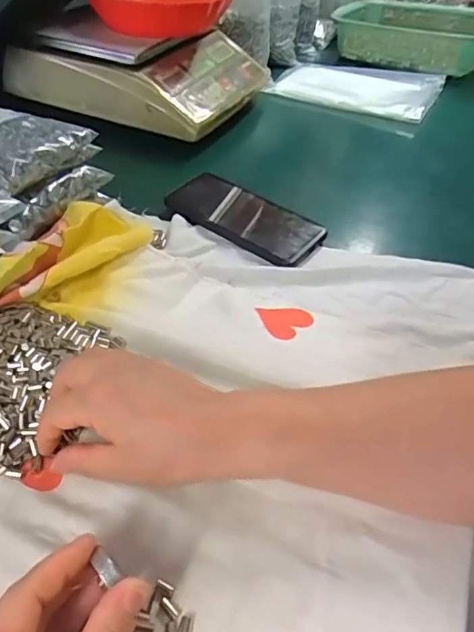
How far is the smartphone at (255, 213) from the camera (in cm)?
54.4
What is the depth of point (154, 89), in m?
0.750
